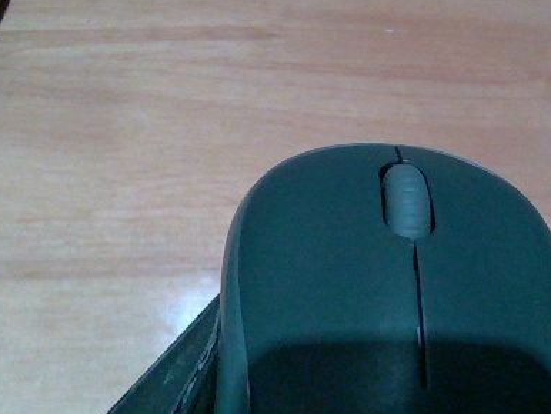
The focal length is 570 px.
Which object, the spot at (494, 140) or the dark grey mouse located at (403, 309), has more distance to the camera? The spot at (494, 140).
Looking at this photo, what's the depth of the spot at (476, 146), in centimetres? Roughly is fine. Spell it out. Twenty-three centimetres.
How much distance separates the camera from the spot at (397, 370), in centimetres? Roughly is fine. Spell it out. Seven centimetres.
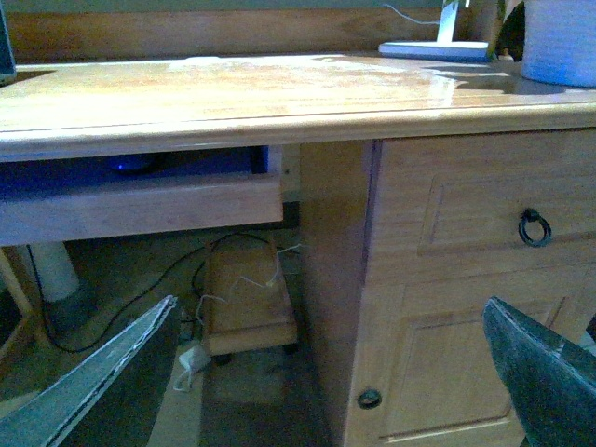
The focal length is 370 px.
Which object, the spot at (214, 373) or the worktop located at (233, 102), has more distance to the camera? The spot at (214, 373).
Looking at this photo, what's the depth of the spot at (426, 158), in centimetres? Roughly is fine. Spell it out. Thirty-seven centimetres.
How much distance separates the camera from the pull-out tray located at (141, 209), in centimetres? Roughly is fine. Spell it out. Thirty-four centimetres.
